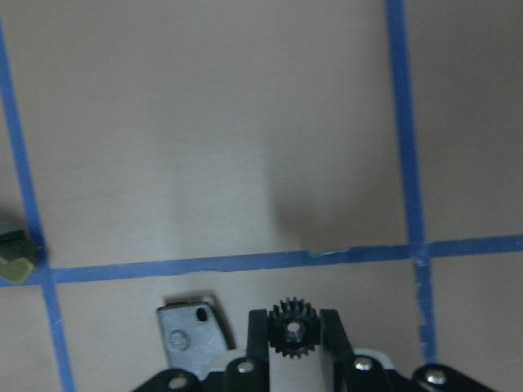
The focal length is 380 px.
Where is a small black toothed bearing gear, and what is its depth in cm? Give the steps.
Position in the image: (292, 320)
Edge pixels: (269, 327), (319, 327)
Span in the image = 319 - 269 = 50 px
True span ≈ 1.9 cm
Distance = focal length * true span / span in the image = 380 * 1.9 / 50 = 14.4 cm
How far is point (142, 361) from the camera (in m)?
0.254
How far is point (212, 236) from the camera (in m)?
0.236
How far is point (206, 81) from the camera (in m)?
0.223
